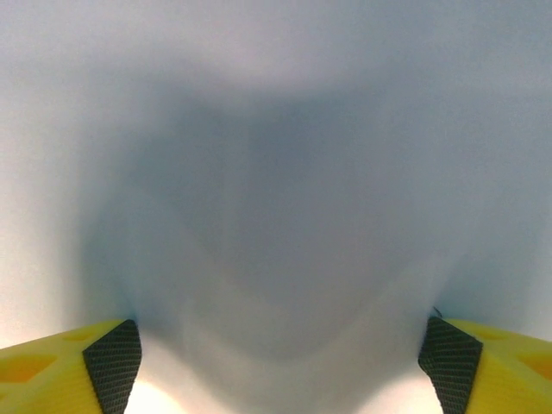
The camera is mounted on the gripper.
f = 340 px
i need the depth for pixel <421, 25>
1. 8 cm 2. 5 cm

1. 8 cm

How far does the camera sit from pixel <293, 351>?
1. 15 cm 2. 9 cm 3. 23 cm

2. 9 cm

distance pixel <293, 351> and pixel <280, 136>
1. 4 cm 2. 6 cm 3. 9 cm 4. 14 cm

2. 6 cm

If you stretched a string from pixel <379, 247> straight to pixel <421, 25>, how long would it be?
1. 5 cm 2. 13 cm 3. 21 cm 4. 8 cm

1. 5 cm

